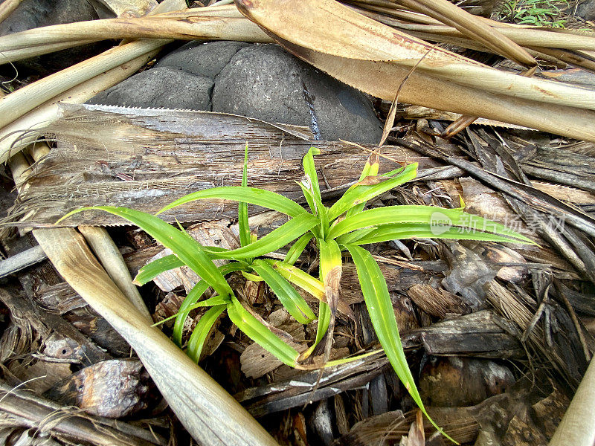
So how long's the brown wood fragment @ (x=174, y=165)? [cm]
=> Around 47.8 cm long.
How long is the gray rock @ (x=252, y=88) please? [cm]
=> around 36.7 cm
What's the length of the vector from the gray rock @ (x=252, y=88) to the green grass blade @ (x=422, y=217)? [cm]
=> Roughly 29.1 cm.
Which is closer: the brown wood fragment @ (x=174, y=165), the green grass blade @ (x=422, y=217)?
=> The nearer one is the green grass blade.
